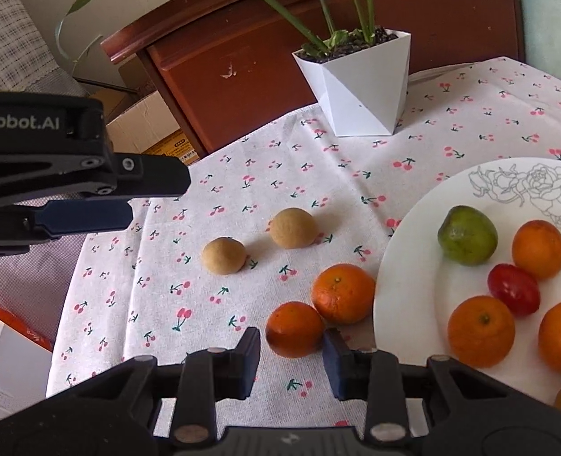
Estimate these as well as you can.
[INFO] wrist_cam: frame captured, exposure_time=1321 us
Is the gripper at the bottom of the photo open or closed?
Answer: Open
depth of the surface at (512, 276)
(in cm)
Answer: 12.5 cm
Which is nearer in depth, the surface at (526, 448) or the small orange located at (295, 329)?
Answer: The surface at (526, 448)
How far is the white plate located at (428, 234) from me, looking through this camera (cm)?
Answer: 17.2 cm
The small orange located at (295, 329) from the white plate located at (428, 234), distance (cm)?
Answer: 9.4 cm
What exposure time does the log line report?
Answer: The log line reports an exposure time of 1321 us.
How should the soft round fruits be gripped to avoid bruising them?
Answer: Gently, with light pressure
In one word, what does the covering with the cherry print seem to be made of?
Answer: Fabric
